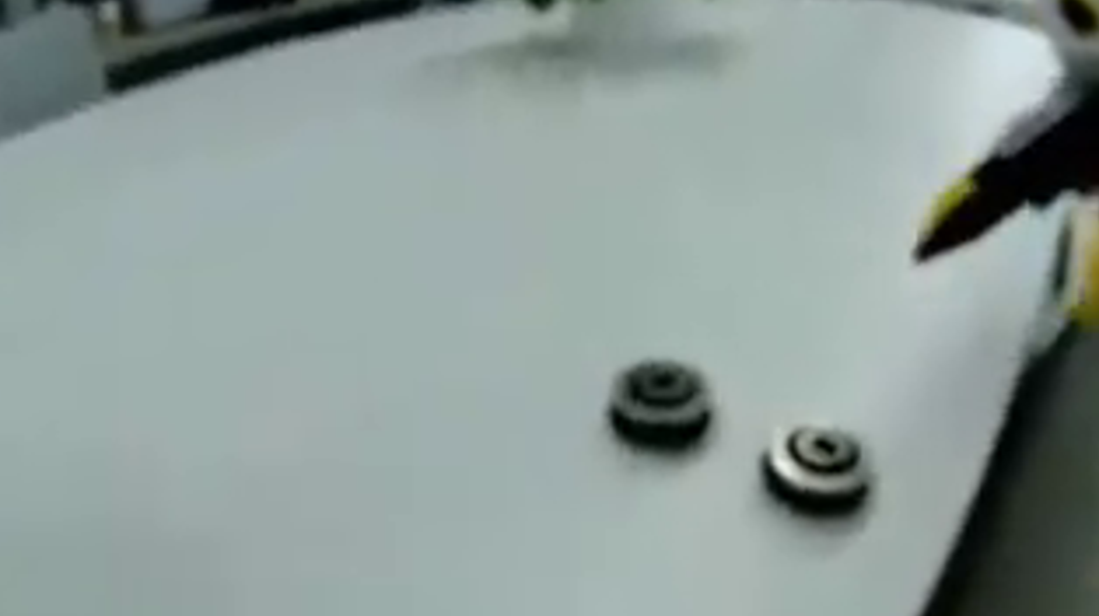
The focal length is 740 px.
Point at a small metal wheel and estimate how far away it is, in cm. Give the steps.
Location: (663, 404)
Edges: (610, 406), (708, 406)
Size in pixels = 708 − 610 = 98 px
Physical size ≈ 4.0 cm
Depth = focal length × physical size / size in pixels = 740 × 4.0 / 98 = 30.2 cm
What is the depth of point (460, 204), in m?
0.520
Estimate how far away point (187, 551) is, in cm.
24.5
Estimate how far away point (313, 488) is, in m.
0.280
